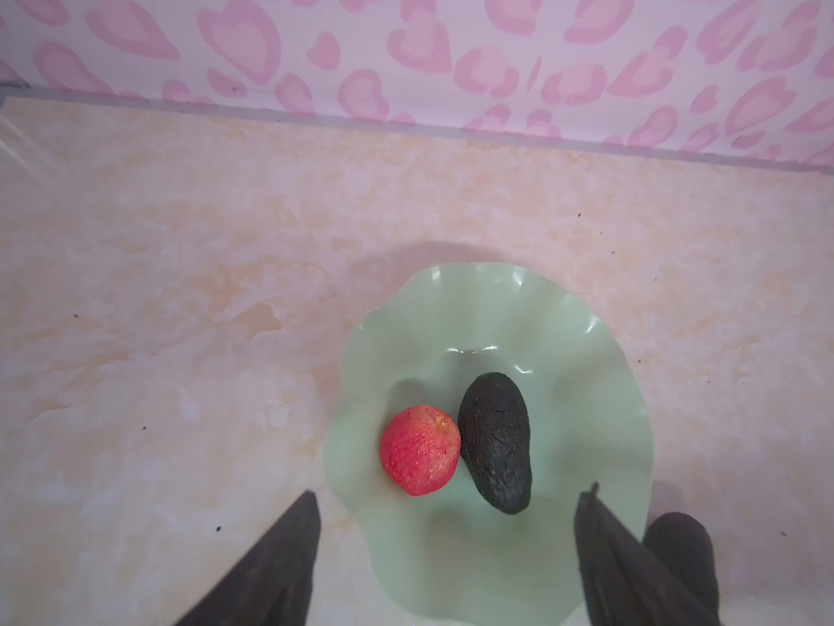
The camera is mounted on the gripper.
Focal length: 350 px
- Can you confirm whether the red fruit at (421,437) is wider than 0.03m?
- yes
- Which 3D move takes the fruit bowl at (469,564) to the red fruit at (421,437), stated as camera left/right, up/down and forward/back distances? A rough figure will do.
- left: 0.03m, up: 0.07m and forward: 0.01m
